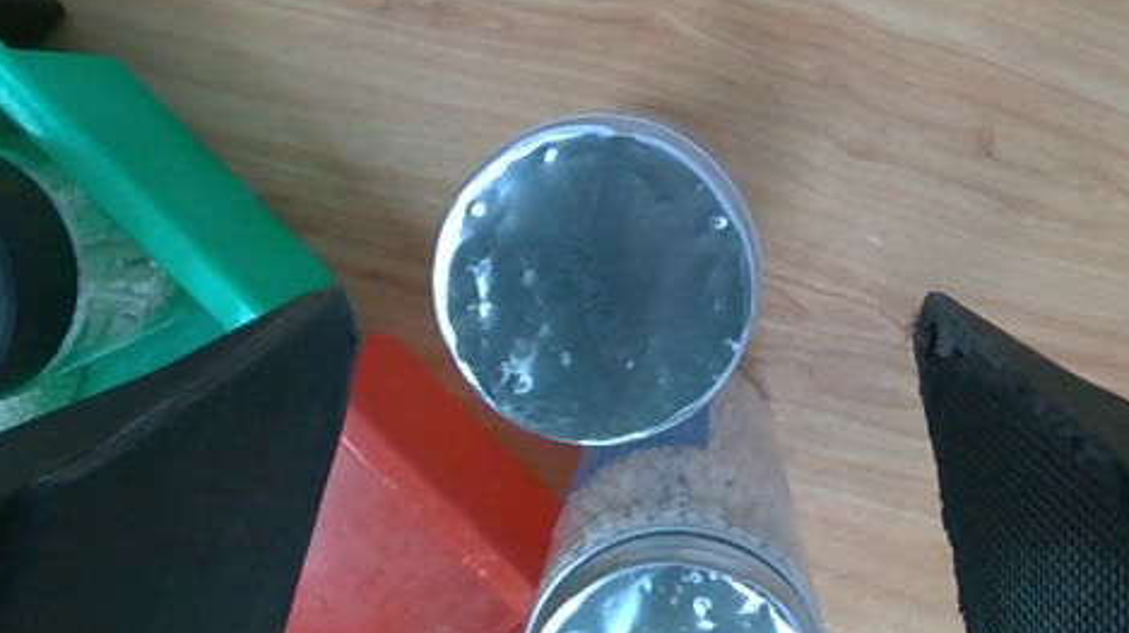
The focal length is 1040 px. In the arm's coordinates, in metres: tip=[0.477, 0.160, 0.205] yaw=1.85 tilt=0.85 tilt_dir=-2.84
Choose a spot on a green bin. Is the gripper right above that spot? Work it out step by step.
Green bin: pixel (172, 205)
Going straight down, the gripper lands at: (635, 283)
Offset right in the picture ≈ -0.123 m
Offset up in the picture ≈ 0.008 m
Picture right, in the arm's axes = (cos(yaw), sin(yaw)) = (cos(1.85), sin(1.85)) = (-0.276, 0.961)
Picture up, in the arm's axes = (-sin(yaw), cos(yaw)) = (-0.961, -0.276)
Move = offset right × picture right + offset up × picture up = -0.123 × (-0.276, 0.961) + 0.008 × (-0.961, -0.276) = (0.026, -0.120) m
New position = tip + move = (0.477, 0.160) + (0.026, -0.120) = (0.503, 0.040) m
Distance to move = √(0.026² + (-0.120)²) = 0.123 m
Lined up (within 0.02 m)? 0.123 ≥ 0.02, so no
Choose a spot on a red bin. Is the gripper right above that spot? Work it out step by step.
Red bin: pixel (400, 564)
Going straight down, the gripper lands at: (635, 283)
Offset right in the picture ≈ -0.085 m
Offset up in the picture ≈ -0.111 m
Picture right, in the arm's axes = (cos(yaw), sin(yaw)) = (cos(1.85), sin(1.85)) = (-0.276, 0.961)
Picture up, in the arm's axes = (-sin(yaw), cos(yaw)) = (-0.961, -0.276)
Move = offset right × picture right + offset up × picture up = -0.085 × (-0.276, 0.961) + (-0.111) × (-0.961, -0.276) = (0.130, -0.051) m
New position = tip + move = (0.477, 0.160) + (0.130, -0.051) = (0.607, 0.109) m
Distance to move = √(0.130² + (-0.051)²) = 0.140 m
Lined up (within 0.02 m)? 0.140 ≥ 0.02, so no
